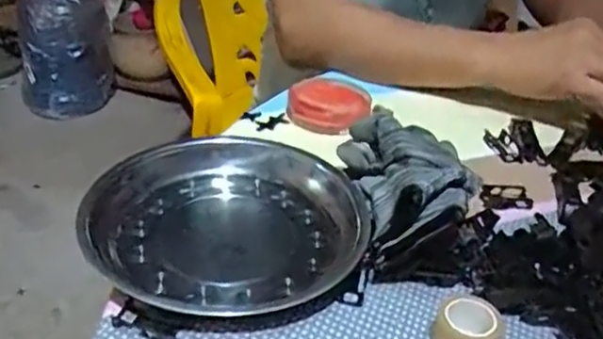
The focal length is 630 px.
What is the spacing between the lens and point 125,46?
2348mm

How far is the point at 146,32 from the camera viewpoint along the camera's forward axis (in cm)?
245.5

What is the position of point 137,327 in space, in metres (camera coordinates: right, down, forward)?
(-0.094, 0.090, 0.362)

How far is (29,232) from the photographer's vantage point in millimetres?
1645

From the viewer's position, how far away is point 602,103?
60.4 centimetres

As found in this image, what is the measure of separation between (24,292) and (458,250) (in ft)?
4.223

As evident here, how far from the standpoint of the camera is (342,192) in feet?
1.425

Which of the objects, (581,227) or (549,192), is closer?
(581,227)

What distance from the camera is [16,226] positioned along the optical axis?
65.36 inches

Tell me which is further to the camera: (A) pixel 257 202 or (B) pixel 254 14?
(B) pixel 254 14

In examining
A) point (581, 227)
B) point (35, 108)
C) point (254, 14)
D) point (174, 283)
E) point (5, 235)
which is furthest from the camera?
point (35, 108)

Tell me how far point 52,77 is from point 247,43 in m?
1.071

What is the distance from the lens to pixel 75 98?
2.431 meters

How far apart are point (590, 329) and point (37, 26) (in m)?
2.095

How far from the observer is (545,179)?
0.553 m

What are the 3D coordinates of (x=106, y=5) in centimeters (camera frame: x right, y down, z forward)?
(-77.9, -65.8, 254.1)

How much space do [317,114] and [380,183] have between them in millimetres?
161

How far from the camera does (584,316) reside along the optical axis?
0.386 meters

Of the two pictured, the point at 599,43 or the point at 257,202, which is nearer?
the point at 257,202

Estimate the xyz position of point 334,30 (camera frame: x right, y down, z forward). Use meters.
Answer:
(0.038, -0.160, 0.730)

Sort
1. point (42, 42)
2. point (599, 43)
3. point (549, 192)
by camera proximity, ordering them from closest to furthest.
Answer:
1. point (549, 192)
2. point (599, 43)
3. point (42, 42)

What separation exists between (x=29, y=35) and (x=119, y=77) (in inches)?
15.12

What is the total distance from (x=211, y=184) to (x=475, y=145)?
9.70 inches
